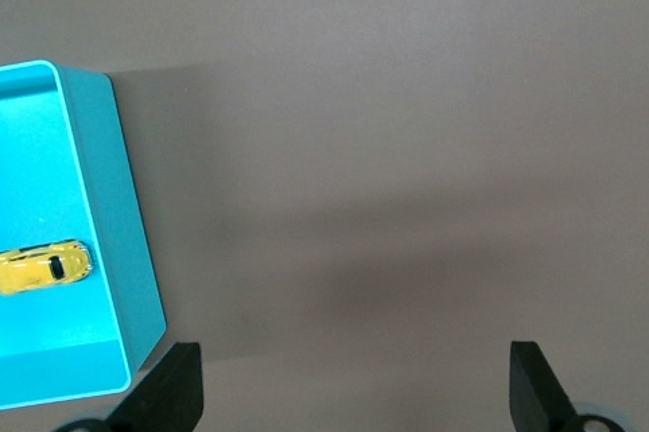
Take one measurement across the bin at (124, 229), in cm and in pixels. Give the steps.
True size ≈ 32.5 cm
Edges: (61, 67), (61, 400)
Size in the image = 400 - 67 = 333 px
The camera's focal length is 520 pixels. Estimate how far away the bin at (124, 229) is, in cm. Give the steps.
Depth = focal length * true size / size in the image = 520 * 32.5 / 333 = 50.8 cm
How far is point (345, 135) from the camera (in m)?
0.566
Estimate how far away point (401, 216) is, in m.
0.578
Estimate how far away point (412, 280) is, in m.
0.589
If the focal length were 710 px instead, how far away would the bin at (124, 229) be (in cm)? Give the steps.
Depth = focal length * true size / size in the image = 710 * 32.5 / 333 = 69.3 cm
